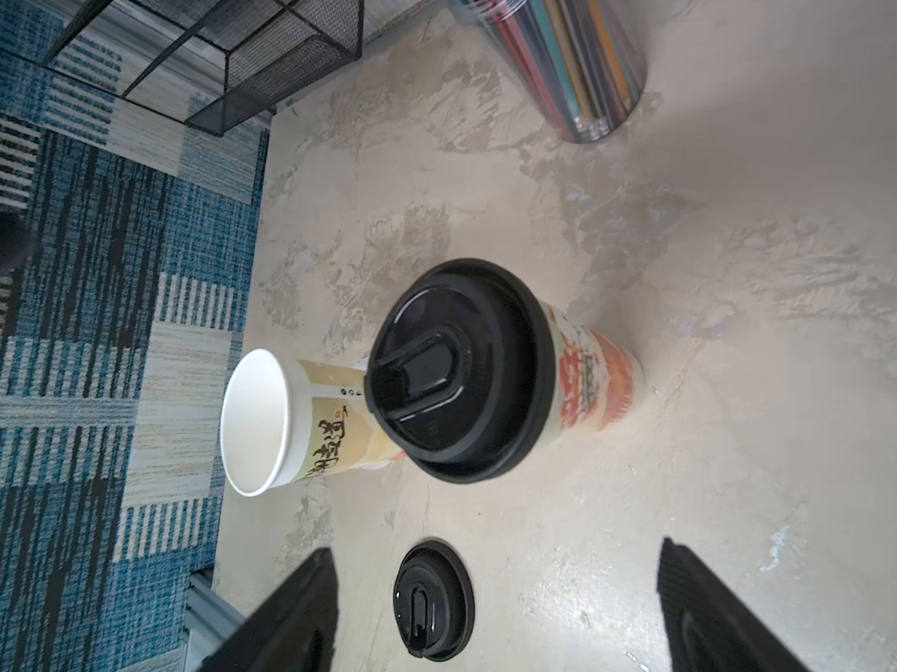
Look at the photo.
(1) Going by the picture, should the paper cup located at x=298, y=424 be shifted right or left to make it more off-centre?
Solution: Left
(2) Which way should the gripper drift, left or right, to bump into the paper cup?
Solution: Left
